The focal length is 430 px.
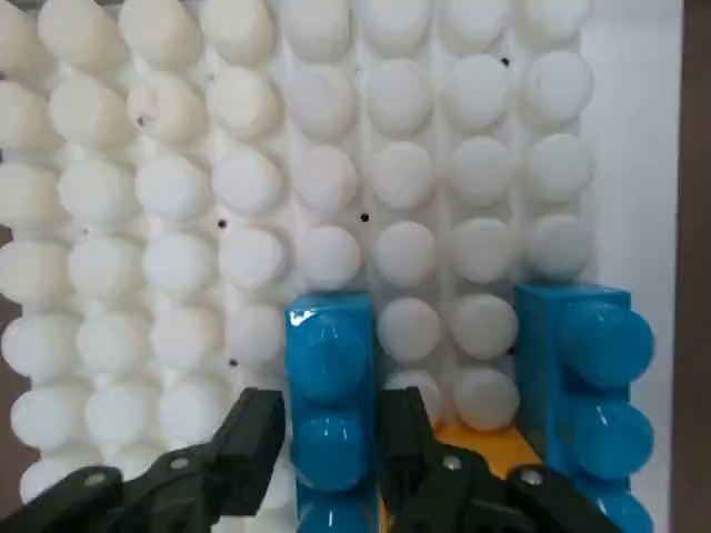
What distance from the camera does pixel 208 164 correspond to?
17.9 cm

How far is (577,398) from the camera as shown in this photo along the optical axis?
0.150m

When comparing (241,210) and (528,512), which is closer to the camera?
(528,512)

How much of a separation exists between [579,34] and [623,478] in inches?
6.95

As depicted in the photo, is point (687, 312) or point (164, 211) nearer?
point (164, 211)

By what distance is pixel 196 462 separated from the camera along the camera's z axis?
0.101 m

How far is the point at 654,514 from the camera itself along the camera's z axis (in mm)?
206

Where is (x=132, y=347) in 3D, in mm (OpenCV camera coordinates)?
(-96, 32, 181)

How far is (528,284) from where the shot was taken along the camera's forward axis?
0.181 metres

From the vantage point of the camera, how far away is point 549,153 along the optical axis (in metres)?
0.169

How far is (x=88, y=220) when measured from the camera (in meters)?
0.176

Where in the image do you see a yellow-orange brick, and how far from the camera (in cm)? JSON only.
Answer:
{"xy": [489, 445], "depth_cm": 17.4}

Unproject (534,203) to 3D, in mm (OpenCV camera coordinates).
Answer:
(72, -28, 176)

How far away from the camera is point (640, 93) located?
0.187m

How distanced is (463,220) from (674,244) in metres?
0.104

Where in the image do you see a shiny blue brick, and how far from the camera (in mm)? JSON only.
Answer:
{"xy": [330, 389], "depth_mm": 138}

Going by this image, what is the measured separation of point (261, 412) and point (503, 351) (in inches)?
4.03

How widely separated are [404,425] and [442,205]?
94mm
